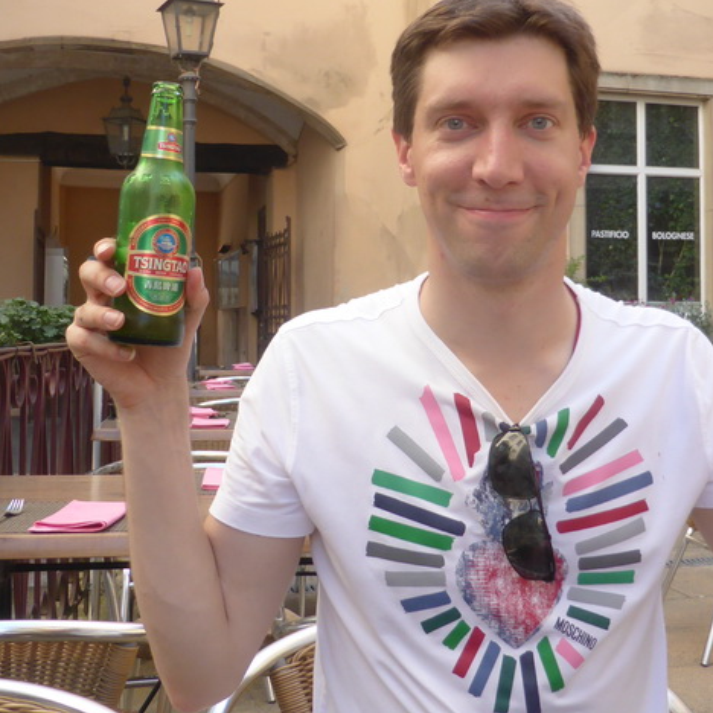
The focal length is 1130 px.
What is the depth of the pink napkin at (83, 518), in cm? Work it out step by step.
Endpoints: (35, 521), (120, 520)
Real size ≈ 17.2 cm
Size in the image = sqrt((120 - 35)^2 + (521 - 520)^2) = 85 px
Distance from the camera = focal length * real size / size in the image = 1130 * 17.2 / 85 = 228.7 cm
